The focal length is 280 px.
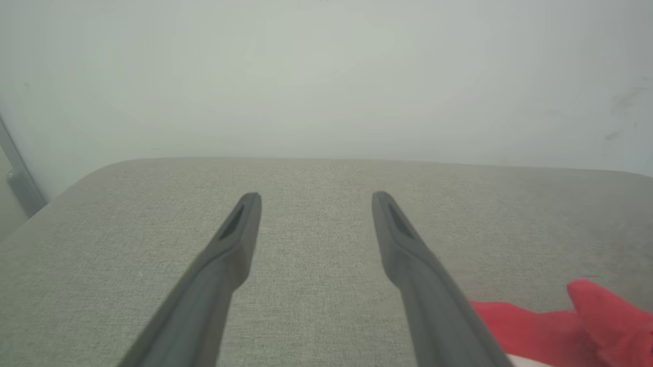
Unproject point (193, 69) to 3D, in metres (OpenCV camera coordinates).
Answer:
(-0.267, -0.230, 0.562)

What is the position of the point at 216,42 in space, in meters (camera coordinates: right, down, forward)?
(-0.213, -0.272, 0.538)

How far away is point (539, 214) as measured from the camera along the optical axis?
37.1cm

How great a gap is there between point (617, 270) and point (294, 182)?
1.301 ft

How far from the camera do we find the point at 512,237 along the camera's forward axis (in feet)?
1.080

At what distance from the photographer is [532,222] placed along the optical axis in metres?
0.357

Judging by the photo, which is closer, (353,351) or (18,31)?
(353,351)

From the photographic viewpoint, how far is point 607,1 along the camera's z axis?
0.519 metres

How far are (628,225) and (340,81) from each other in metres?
0.515

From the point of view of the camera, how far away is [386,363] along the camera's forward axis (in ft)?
0.690

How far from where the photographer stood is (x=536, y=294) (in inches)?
10.45

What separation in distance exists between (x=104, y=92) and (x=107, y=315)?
543 mm

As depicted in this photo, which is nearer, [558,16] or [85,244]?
[85,244]

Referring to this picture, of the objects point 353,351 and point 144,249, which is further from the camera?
point 144,249

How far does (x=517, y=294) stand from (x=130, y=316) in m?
0.345

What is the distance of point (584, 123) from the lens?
649mm

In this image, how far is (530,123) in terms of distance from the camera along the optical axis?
0.648m

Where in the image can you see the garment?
(535,333)
